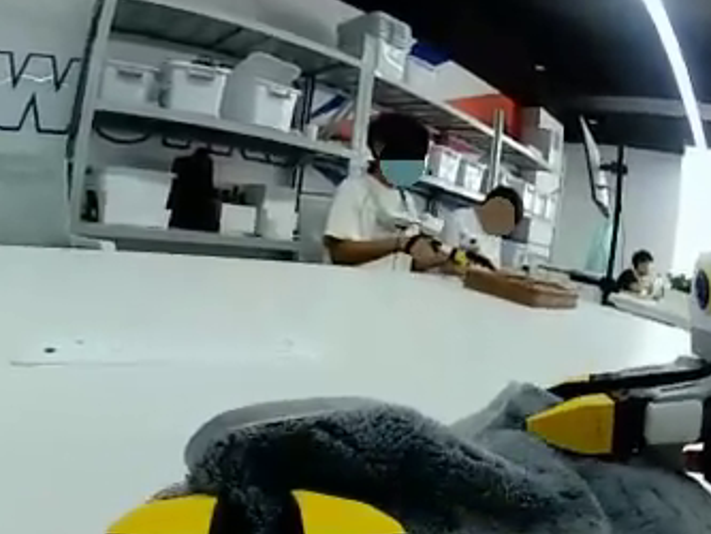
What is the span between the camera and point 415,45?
147.87 inches

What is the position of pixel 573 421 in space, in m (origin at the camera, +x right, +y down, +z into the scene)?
(0.111, 0.071, 0.195)

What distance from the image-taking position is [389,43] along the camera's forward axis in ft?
8.863

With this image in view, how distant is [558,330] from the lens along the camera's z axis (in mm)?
846

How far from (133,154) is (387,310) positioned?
2189mm

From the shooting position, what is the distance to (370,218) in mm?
1695

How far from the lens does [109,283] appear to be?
0.558 m

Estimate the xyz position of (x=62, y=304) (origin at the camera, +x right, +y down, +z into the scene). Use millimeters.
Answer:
(-309, 38, 409)

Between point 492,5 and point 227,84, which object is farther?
point 492,5

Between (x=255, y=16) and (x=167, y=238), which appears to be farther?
(x=255, y=16)

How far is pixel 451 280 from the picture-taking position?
1381 millimetres

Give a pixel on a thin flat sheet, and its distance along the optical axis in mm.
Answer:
[165,351], 350 mm

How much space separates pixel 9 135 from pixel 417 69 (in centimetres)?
261.9

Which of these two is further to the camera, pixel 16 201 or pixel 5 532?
pixel 16 201

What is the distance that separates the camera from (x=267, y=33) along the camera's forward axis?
214.3 cm

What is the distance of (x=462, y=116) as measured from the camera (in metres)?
3.266

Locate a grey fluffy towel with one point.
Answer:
[560,530]

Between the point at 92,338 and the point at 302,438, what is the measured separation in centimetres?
30.8

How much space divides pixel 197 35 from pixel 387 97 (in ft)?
4.588
